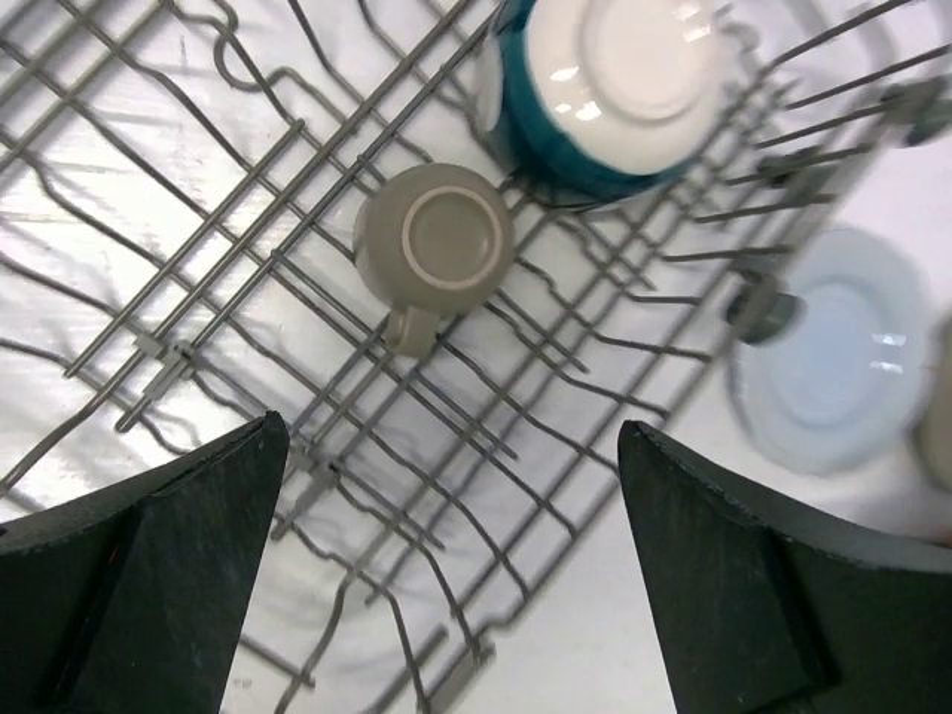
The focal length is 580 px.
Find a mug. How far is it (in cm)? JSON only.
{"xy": [435, 252], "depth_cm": 22.5}
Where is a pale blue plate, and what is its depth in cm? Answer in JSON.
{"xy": [827, 394], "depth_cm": 36.0}
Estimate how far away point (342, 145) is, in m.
0.271
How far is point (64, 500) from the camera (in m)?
0.258
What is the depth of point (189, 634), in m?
0.100
